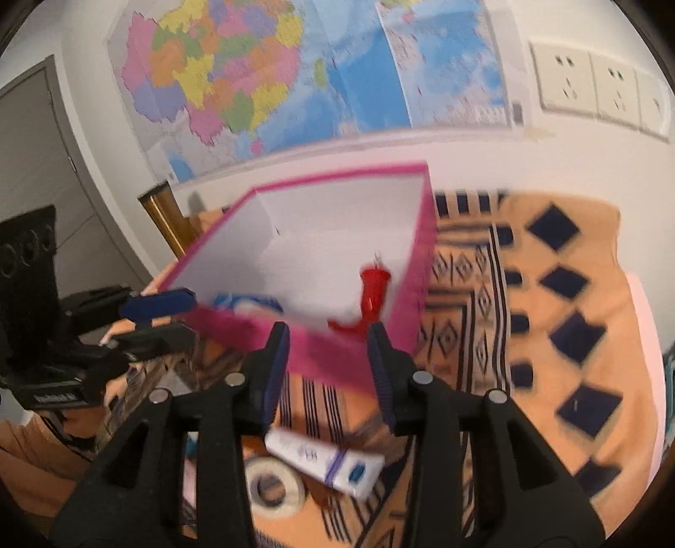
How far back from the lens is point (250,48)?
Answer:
Approx. 11.4 inches.
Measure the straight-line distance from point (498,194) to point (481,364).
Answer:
Approx. 8.3 inches.
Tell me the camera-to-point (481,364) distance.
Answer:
Approx. 7.4 inches.
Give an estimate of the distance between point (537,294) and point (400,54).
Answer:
Approx. 12.6 inches.
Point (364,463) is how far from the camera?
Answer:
Approx. 5.7 inches.
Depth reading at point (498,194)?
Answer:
Approx. 10.6 inches.
